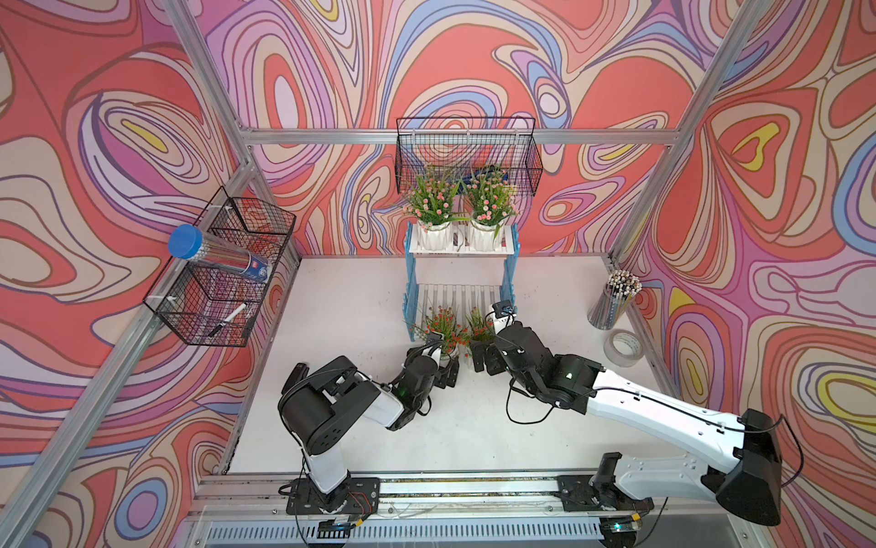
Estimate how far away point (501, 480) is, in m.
0.776
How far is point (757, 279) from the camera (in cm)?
70.6
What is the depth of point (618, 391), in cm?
48.6
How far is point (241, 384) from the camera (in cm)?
94.2
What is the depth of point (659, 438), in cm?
46.9
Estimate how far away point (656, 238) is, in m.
1.039
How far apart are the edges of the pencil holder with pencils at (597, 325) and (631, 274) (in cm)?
18.6
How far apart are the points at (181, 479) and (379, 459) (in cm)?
42.7
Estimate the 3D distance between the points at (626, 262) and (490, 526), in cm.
96.7
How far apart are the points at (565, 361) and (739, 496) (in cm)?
25.7
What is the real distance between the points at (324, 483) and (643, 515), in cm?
67.0
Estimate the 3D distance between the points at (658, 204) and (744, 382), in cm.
55.4
